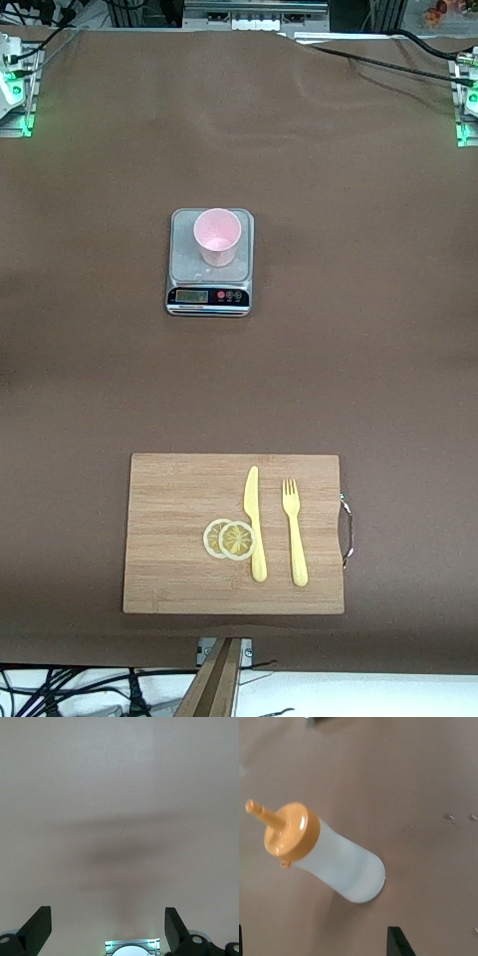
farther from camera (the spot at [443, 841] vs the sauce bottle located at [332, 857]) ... The spot at [443, 841]
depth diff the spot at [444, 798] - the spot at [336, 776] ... -12 cm
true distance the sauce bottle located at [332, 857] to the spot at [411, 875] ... 13 cm
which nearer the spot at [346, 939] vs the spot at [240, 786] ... The spot at [346, 939]
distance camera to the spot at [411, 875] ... 31 cm
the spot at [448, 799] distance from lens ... 33 cm
